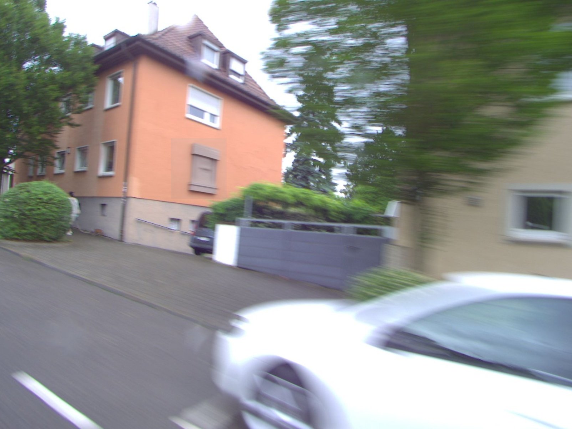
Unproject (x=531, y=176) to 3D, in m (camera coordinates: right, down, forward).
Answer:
(4.86, -0.72, 7.29)

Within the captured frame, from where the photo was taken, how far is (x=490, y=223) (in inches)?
297

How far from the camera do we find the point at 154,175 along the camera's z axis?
47.8 feet

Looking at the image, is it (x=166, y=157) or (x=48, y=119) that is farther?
(x=166, y=157)

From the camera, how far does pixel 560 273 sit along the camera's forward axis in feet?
22.8

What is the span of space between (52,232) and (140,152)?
4.55 meters

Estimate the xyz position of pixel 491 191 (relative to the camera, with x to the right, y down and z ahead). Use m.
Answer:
(4.25, -0.46, 7.57)

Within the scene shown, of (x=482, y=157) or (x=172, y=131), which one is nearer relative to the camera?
(x=482, y=157)

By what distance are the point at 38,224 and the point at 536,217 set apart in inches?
561

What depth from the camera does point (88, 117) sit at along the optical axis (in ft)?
54.1

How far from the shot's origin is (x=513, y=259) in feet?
24.0

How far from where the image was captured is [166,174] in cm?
1500

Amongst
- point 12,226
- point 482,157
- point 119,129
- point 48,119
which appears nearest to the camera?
point 482,157

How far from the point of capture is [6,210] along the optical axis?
1029 centimetres

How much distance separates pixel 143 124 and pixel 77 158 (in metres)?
5.46

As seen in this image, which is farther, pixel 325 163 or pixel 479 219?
pixel 479 219

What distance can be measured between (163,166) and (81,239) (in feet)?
14.0

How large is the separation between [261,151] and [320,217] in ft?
19.4

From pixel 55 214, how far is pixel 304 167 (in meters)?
16.0

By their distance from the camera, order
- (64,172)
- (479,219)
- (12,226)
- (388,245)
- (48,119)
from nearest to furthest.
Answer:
(479,219)
(388,245)
(12,226)
(48,119)
(64,172)

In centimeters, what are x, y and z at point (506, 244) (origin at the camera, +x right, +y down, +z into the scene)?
(446, 59, 738)

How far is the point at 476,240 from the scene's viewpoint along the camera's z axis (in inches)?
300

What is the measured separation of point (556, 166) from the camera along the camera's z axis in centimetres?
712
